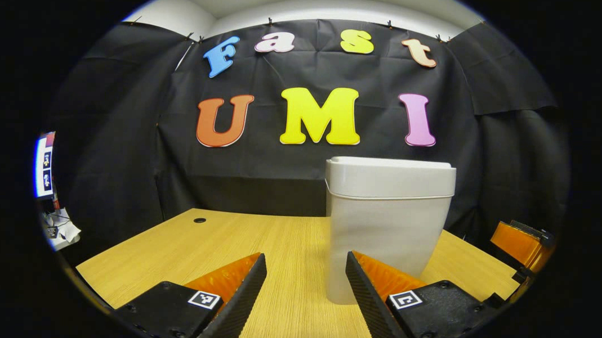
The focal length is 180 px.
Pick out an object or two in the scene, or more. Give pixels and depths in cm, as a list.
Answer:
- white garbage bin [388, 222]: 20.6 cm
- wooden desk [267, 245]: 48.9 cm

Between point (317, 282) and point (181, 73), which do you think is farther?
point (181, 73)

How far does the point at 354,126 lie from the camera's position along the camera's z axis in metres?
0.747

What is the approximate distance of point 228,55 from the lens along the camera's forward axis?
783 millimetres

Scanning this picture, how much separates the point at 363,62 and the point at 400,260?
0.965 m

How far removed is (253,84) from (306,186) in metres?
0.629

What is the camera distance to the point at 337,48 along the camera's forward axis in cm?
75.1

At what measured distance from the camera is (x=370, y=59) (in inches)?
28.81

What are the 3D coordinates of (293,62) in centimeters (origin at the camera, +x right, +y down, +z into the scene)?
(-4.4, -62.7, 77.7)

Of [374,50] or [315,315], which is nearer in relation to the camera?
[315,315]

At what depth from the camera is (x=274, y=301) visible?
0.810 ft

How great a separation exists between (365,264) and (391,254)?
0.470 feet

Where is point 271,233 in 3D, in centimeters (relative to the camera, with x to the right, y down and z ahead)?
(-10.3, 25.0, 58.1)

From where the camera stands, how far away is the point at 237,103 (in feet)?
2.580

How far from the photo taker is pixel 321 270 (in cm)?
36.4

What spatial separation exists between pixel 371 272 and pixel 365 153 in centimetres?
69.9

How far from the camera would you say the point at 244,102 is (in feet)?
2.585

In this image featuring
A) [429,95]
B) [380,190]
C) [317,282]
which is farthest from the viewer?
[429,95]
